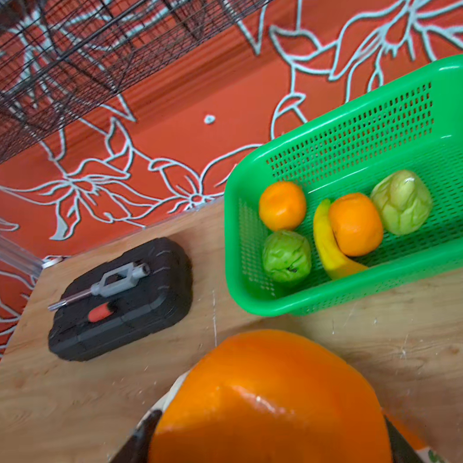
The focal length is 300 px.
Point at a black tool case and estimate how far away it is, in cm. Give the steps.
Position in the image: (125, 299)
Opposite edges: (49, 334), (190, 269)
Apparent span = √((190 − 49)² + (334 − 269)²) = 155 px
Real span ≈ 25.6 cm
Depth = focal length × real span / apparent span = 300 × 25.6 / 155 = 49.5 cm
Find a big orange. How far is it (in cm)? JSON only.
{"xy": [264, 410], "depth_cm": 7.1}
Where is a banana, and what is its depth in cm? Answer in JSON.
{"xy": [329, 258], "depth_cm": 37.7}
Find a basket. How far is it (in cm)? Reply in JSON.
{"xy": [449, 63], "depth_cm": 38.2}
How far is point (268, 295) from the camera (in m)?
0.38
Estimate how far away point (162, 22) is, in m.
0.40
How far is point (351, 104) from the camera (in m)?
0.42
